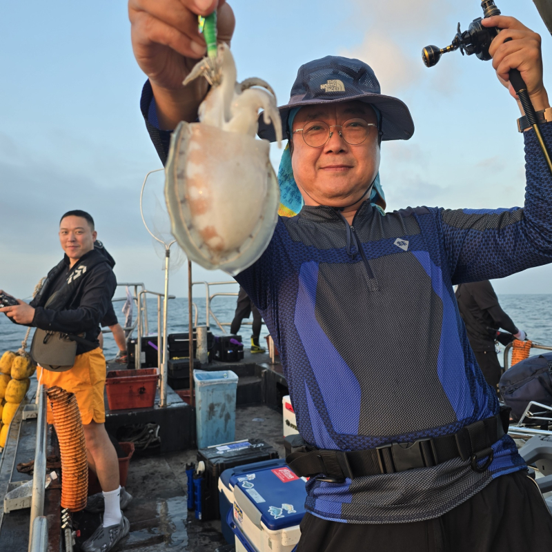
Can you tell me whether the black tackle box at column 224, row 462 or the bucket hat at column 342, row 89 is closer to the camera? Tell me briefly.
Answer:
The bucket hat sits closer.
The eyeglasses at column 346, row 132 — how long is it? (in m) Tell me briefly.
Answer:
It comes to about 0.159 meters.
